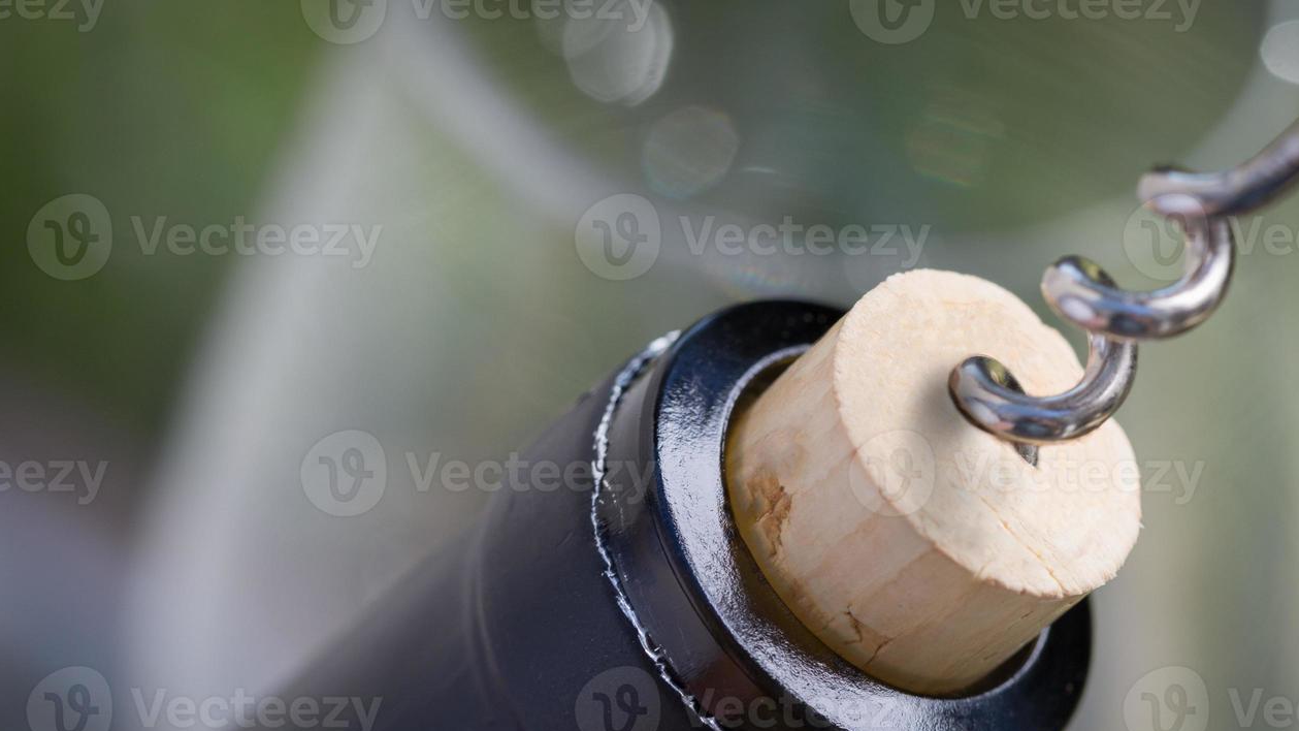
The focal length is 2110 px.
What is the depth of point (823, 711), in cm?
10.8
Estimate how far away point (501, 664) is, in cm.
11.2
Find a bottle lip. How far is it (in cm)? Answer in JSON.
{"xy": [760, 634], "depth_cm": 10.8}
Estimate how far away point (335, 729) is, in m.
0.121
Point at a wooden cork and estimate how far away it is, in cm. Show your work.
Location: (927, 488)
Edges: (838, 322), (1014, 653)
Apparent size = √((1014 − 838)² + (653 − 322)²) = 375 px
Actual size ≈ 1.9 cm
Depth = focal length × actual size / apparent size = 2110 × 1.9 / 375 = 10.7 cm
